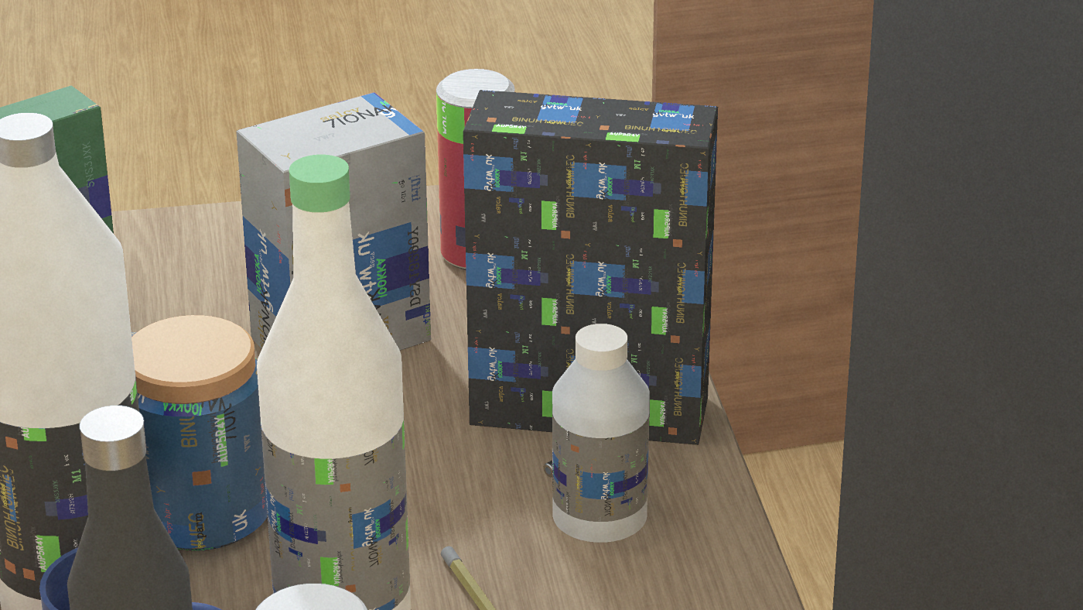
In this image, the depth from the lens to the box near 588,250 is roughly 158cm.
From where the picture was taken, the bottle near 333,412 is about 135cm away.
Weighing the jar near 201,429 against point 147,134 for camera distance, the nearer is the jar near 201,429.
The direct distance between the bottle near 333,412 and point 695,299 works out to 31cm.
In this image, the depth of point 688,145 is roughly 154cm.
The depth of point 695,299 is 159cm.
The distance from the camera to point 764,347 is 315cm.
